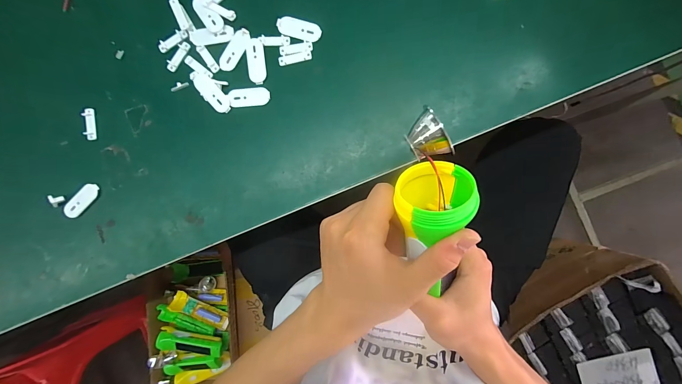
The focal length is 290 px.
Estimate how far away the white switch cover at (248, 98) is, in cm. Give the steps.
Endpoints: (228, 99), (270, 95)
Physical span ≈ 4.8 cm
Span in the image = sqrt((270 - 228)^2 + (99 - 95)^2) = 42 px
Depth = focal length * physical span / span in the image = 290 * 4.8 / 42 = 33.1 cm
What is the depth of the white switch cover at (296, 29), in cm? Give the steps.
Endpoints: (276, 22), (321, 35)
Physical span ≈ 5.2 cm
Span in the image = sqrt((321 - 276)^2 + (35 - 22)^2) = 47 px
Depth = focal length * physical span / span in the image = 290 * 5.2 / 47 = 32.1 cm
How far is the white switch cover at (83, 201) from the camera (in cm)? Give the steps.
Endpoints: (97, 185), (66, 216)
Physical span ≈ 5.2 cm
Span in the image = sqrt((97 - 66)^2 + (216 - 185)^2) = 44 px
Depth = focal length * physical span / span in the image = 290 * 5.2 / 44 = 34.3 cm
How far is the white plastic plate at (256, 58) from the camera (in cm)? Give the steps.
Endpoints: (253, 38), (259, 84)
Physical span ≈ 5.3 cm
Span in the image = sqrt((259 - 253)^2 + (84 - 38)^2) = 46 px
Depth = focal length * physical span / span in the image = 290 * 5.3 / 46 = 33.4 cm
